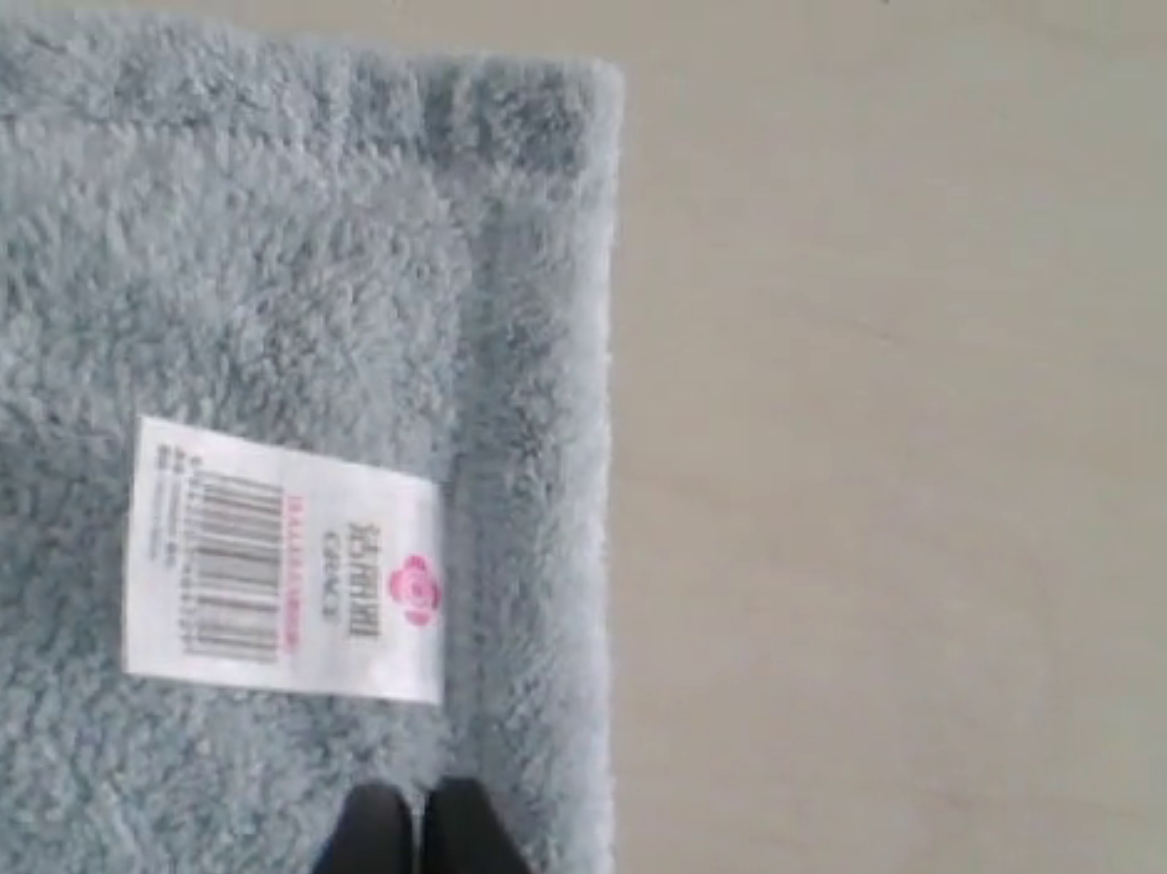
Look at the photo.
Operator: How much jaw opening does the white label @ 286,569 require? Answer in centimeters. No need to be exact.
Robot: 3 centimeters
